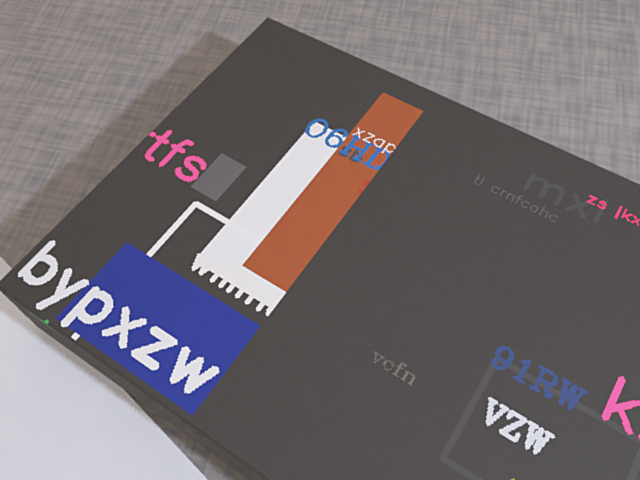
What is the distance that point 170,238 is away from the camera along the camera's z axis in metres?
0.207

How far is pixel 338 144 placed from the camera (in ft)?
0.741

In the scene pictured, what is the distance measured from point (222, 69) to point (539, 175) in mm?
124

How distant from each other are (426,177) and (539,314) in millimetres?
59

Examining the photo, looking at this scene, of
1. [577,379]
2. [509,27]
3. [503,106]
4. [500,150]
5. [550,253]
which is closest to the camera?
[577,379]

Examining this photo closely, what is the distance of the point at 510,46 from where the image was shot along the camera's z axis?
29.7 cm

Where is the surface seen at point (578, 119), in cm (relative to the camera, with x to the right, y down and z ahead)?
(11.1, -5.2, 27.4)

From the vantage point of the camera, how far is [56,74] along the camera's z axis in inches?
11.57

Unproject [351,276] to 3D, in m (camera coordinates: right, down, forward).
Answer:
(0.010, 0.011, 0.199)

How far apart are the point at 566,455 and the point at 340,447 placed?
6.1 centimetres

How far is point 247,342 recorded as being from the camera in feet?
0.618

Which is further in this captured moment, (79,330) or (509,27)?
(509,27)

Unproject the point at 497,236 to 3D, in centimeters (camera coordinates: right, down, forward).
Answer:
(5.7, -0.1, 20.5)

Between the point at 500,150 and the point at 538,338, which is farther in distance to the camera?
the point at 500,150

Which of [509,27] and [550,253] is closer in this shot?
[550,253]

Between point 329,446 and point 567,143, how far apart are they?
0.555 ft

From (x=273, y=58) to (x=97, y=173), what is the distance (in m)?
0.087

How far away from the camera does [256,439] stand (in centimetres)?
17.4

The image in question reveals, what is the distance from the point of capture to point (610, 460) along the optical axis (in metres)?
0.169

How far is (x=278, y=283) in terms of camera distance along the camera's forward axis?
0.198m

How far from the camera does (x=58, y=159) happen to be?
268 mm

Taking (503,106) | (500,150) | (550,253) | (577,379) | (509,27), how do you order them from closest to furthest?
(577,379), (550,253), (500,150), (503,106), (509,27)

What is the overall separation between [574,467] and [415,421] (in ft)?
0.141
